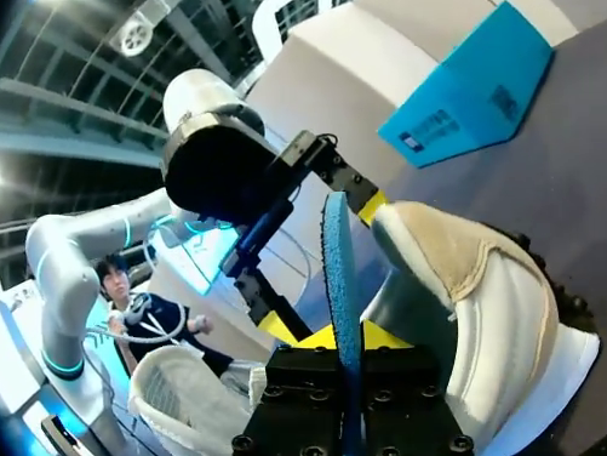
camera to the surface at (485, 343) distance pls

Approximately 5.9cm.

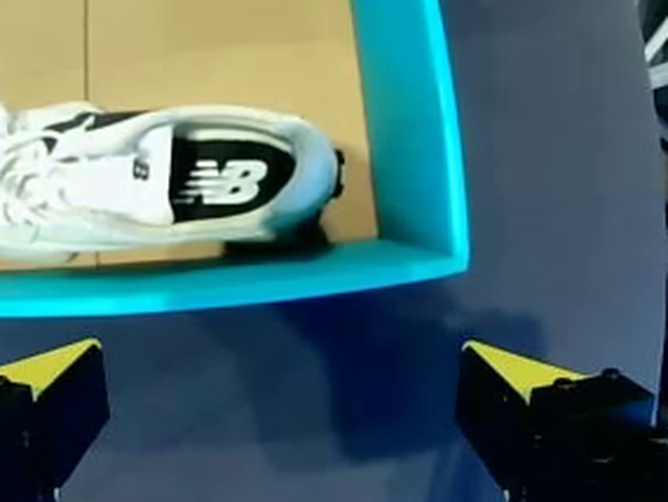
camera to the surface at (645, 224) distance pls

Approximately 42.7cm.

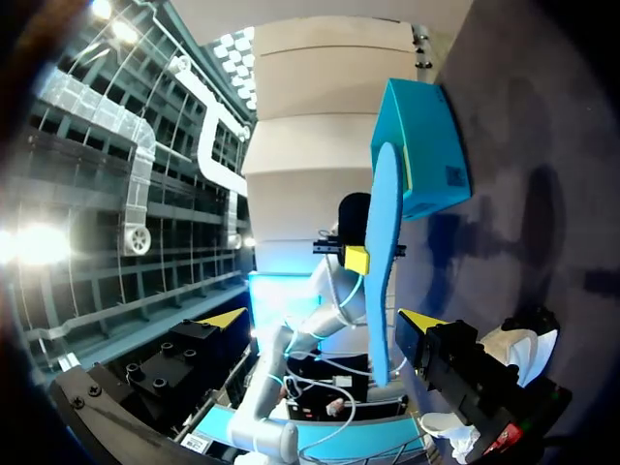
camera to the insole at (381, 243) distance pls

Approximately 16.8cm.

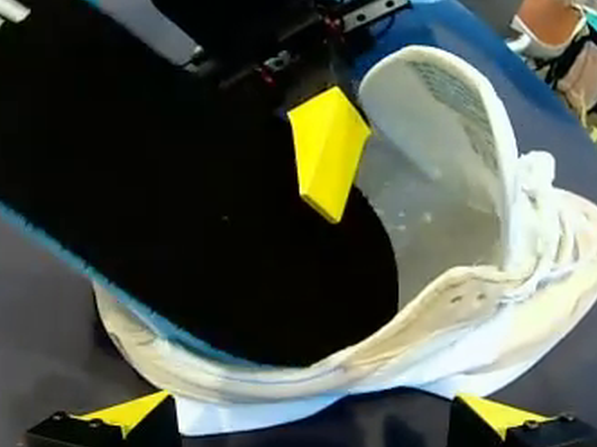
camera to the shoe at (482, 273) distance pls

Approximately 11.1cm.

